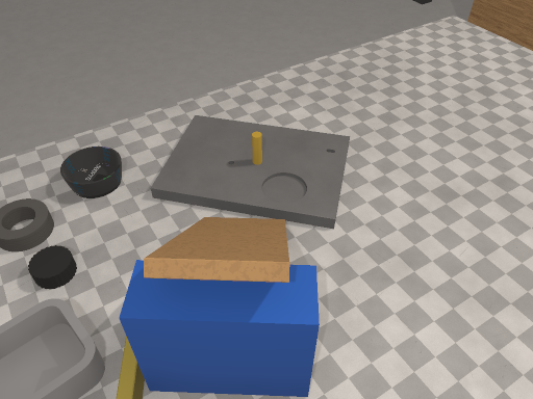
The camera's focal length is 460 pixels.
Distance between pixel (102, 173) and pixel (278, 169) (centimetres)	20.3
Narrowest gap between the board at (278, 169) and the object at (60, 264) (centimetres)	10.6
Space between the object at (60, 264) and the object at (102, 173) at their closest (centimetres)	7.7
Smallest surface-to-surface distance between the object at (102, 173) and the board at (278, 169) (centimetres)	4.1
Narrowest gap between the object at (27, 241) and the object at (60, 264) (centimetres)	2.4
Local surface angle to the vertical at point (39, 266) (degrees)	90
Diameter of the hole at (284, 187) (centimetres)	4.9
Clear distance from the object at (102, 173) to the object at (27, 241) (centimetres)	3.3
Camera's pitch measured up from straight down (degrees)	45
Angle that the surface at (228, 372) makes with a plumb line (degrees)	0
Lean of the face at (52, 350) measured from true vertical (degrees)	90
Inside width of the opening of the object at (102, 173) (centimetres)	6.1
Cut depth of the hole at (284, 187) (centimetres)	0.5
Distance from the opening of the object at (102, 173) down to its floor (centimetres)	2.1
